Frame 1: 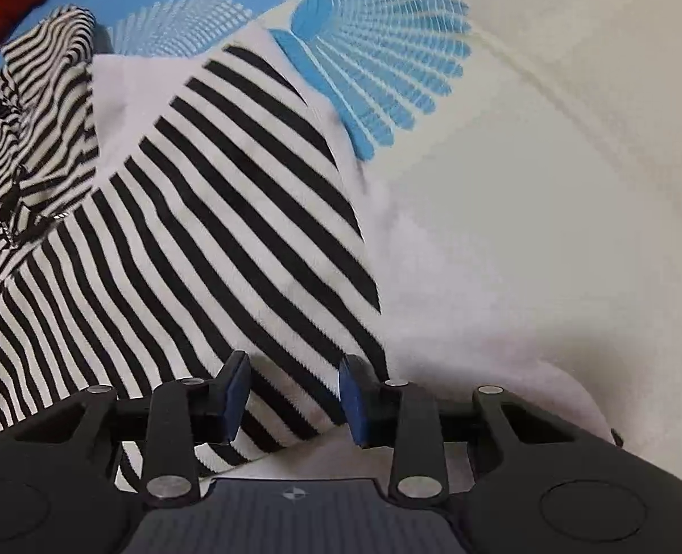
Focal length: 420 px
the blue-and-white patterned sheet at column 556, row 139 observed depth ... 18.6 centimetres
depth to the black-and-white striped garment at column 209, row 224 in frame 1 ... 20.3 centimetres
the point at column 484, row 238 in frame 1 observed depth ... 18.1 centimetres
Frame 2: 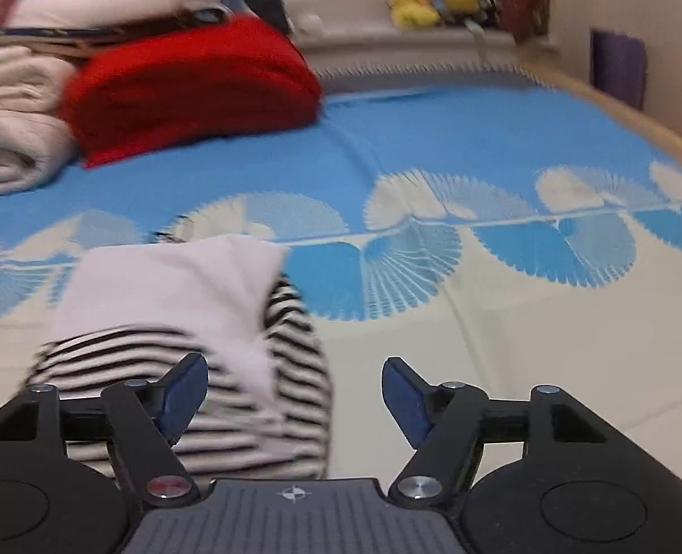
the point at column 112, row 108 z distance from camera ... 77.9 centimetres
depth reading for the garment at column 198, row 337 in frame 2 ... 33.9 centimetres
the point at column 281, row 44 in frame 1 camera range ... 25.3 centimetres
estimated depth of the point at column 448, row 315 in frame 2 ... 43.9 centimetres
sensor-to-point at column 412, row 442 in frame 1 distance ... 7.3 centimetres
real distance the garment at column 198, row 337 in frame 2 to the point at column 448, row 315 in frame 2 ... 25.2 centimetres
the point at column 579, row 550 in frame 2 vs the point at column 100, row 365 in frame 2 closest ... The point at column 579, row 550 in frame 2
